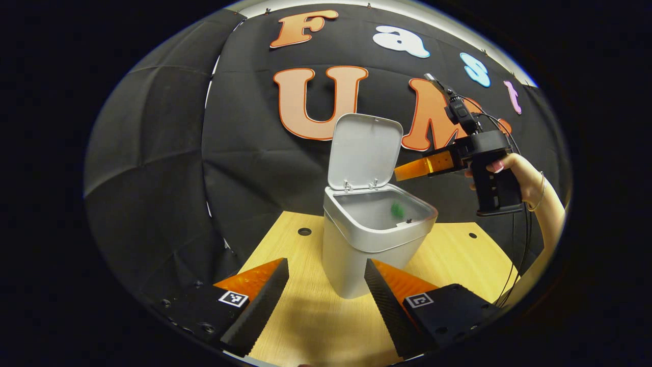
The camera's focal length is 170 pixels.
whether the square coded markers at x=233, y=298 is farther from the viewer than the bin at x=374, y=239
no
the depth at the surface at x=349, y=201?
45.2 centimetres
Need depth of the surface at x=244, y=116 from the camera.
52.1 centimetres
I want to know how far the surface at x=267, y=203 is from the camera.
77.0 centimetres
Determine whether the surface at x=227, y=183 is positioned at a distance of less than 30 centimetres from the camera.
no
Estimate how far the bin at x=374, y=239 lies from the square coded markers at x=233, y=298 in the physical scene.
23.9 centimetres
